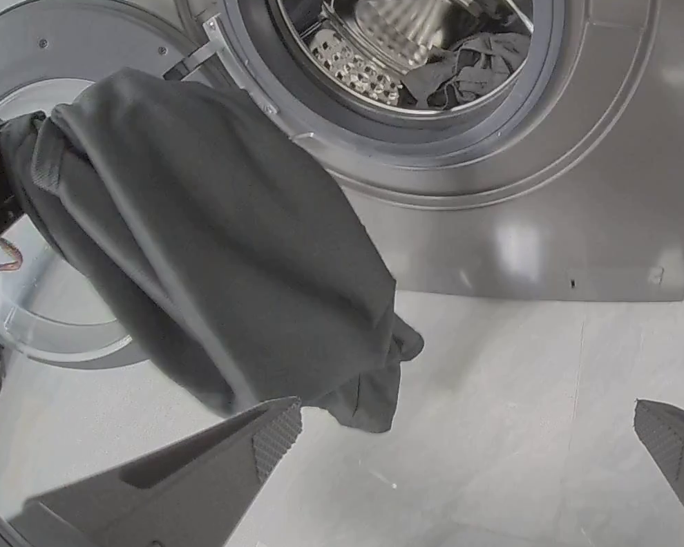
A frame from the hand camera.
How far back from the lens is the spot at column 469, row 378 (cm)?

52.6 cm

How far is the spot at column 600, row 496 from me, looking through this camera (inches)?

13.2 in

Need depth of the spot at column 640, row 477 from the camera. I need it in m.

0.314 m

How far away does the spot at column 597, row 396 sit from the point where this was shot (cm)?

39.8 cm

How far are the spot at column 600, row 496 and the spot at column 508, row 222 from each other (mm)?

371 mm

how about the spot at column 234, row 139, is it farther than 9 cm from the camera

Yes

